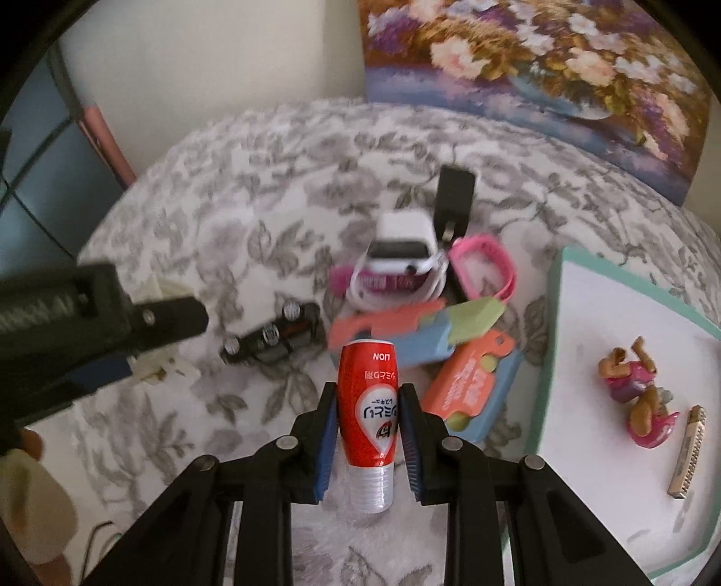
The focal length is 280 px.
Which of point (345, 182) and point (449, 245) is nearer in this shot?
point (449, 245)

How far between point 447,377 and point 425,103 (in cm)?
42.7

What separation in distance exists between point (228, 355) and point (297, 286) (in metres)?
0.08

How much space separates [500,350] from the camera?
14.6 centimetres

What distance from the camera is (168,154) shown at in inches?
18.10

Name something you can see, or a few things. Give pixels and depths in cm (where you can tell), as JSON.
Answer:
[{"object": "teal-rimmed white tray", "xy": [554, 316], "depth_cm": 14.4}, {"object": "clear cap", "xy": [371, 490]}, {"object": "small harmonica", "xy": [687, 451]}, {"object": "flower painting", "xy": [541, 59]}]

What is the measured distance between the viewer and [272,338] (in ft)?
0.53

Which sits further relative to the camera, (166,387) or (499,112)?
(499,112)

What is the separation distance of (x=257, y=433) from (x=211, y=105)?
80.9 centimetres

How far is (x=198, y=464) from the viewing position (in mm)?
62

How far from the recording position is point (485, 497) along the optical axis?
0.171ft

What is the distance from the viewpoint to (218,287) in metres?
0.22

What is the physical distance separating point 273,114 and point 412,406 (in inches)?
22.42

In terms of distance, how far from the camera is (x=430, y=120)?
0.32 meters

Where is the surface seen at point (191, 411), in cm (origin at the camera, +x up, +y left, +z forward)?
(-7.2, 13.3, 17.3)

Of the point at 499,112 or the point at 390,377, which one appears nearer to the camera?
the point at 390,377

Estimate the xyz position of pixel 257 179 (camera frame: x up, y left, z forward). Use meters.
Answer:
(0.172, 0.135, 0.295)

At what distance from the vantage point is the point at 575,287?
172 mm
